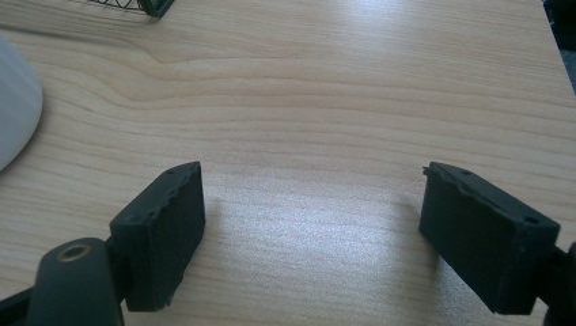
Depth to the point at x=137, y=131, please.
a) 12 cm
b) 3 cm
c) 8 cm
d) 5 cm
a) 12 cm
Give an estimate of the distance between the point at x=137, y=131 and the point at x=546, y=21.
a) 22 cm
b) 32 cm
a) 22 cm
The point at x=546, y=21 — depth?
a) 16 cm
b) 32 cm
a) 16 cm
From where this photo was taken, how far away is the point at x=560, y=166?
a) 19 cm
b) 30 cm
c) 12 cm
c) 12 cm
